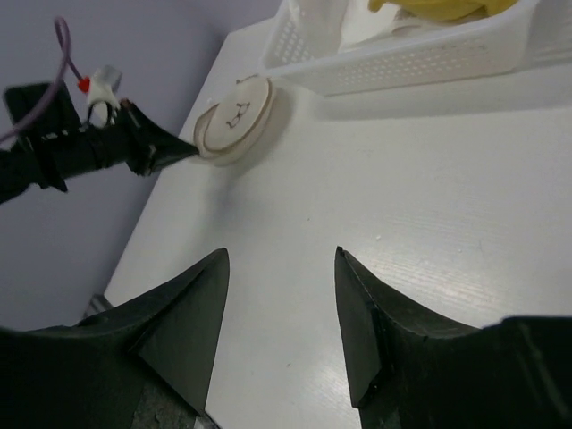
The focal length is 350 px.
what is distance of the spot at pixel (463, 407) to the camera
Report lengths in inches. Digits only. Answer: 1.7
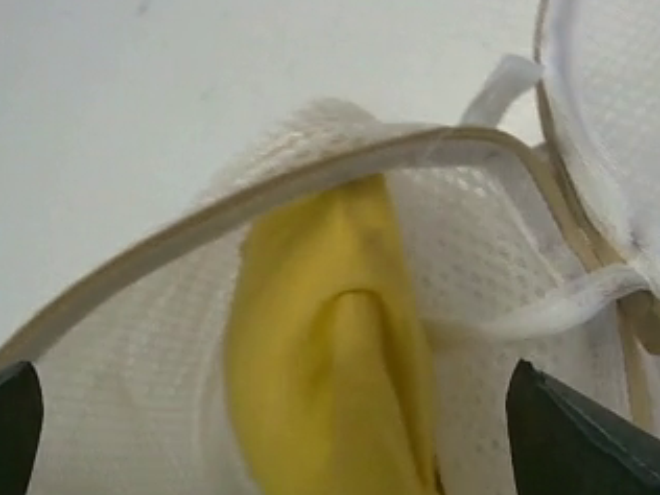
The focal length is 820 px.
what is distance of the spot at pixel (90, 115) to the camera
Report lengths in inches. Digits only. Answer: 17.4
